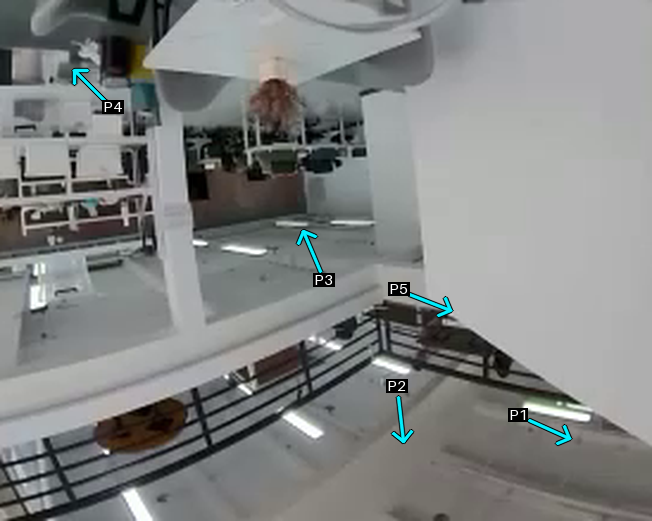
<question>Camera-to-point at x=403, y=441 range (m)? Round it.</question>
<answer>5.6 m.</answer>
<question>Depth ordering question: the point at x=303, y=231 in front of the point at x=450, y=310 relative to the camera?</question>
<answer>No.</answer>
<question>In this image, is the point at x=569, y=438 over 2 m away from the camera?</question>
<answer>Yes.</answer>
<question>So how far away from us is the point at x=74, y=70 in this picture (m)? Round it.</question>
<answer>2.6 m.</answer>
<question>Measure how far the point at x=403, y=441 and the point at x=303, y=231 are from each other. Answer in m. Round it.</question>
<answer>4.1 m.</answer>
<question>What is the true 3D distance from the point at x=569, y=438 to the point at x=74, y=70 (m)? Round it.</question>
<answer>8.8 m.</answer>
